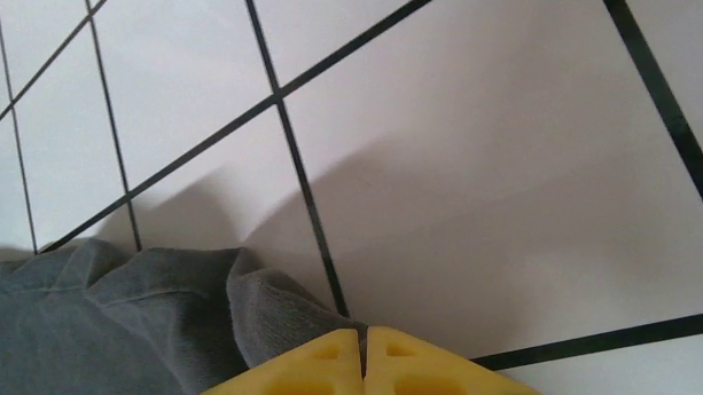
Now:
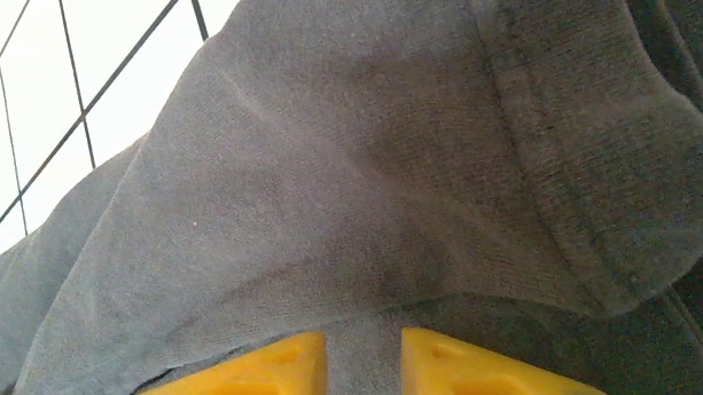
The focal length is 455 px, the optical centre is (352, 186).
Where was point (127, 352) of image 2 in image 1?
out of view
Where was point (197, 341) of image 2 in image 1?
out of view
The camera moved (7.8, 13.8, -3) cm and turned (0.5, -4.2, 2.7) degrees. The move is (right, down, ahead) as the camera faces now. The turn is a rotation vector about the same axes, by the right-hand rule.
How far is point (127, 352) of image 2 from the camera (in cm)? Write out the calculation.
Same point in image 1: out of view, so can't triangulate
Estimated depth ≈ 15.0 cm
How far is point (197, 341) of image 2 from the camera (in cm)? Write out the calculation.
Same point in image 1: out of view, so can't triangulate
Estimated depth ≈ 13.7 cm
